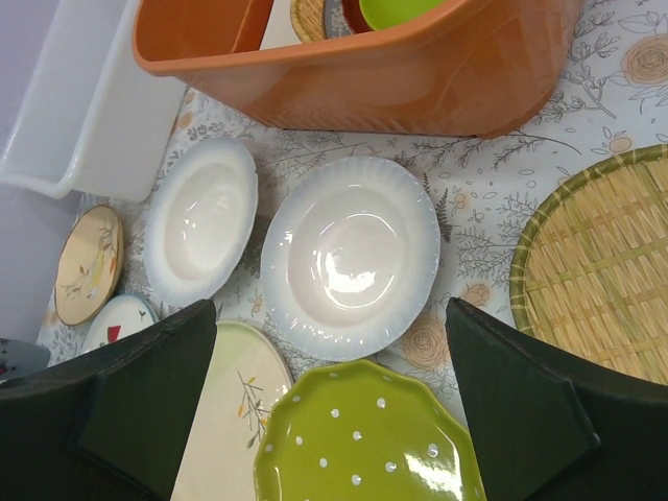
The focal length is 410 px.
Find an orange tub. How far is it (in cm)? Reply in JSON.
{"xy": [472, 68], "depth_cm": 24.1}
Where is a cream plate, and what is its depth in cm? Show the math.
Position in the image: (203, 209)
Endpoints: (172, 304), (228, 137)
Apparent span = √((228 - 172)² + (304 - 137)²) = 176 px
Real span ≈ 20.6 cm
Depth = focal length × real span / apparent span = 410 × 20.6 / 176 = 48.0 cm
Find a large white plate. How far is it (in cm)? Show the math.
Position in the image: (351, 251)
Endpoints: (287, 338), (415, 178)
Apparent span = √((415 - 287)² + (338 - 178)²) = 205 px
Real span ≈ 17.8 cm
Depth = focal length × real span / apparent span = 410 × 17.8 / 205 = 35.6 cm
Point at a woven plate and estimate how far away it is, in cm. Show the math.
Position in the image: (309, 15)
Endpoints: (291, 21), (323, 21)
Apparent span = 323 - 291 = 32 px
Real span ≈ 3.0 cm
Depth = focal length × real span / apparent span = 410 × 3.0 / 32 = 38.4 cm
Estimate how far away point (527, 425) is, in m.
0.086
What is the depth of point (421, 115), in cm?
30.6
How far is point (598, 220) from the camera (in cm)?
27.1
